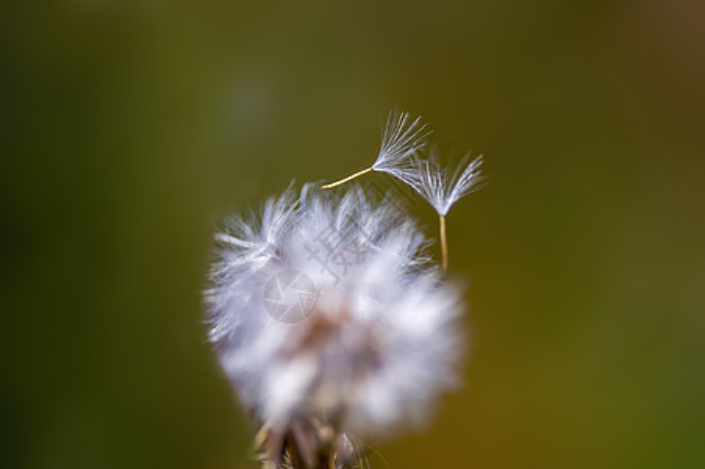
Q: is the white fluffy seed head at 341,315 thinner than 6 centimetres across
A: No
B: Yes
A: B: Yes
Q: will need to grip the detached dandelion seed at 441,186, how wide is it
A: 0.9 centimetres.
Q: How far is the white fluffy seed head at 341,315 from where the picture was taken?
A: 9.0 centimetres
B: 40.0 centimetres
C: 14.8 centimetres
D: 24.3 centimetres
A: A: 9.0 centimetres
Q: What would the detached dandelion seed at 441,186 measure tip to tip?
A: 2.6 centimetres
B: 1.3 centimetres
A: B: 1.3 centimetres
Q: What's the distance from my viewpoint to the detached dandelion seed at 441,186?
A: 15.8 centimetres
B: 10.6 centimetres
A: B: 10.6 centimetres
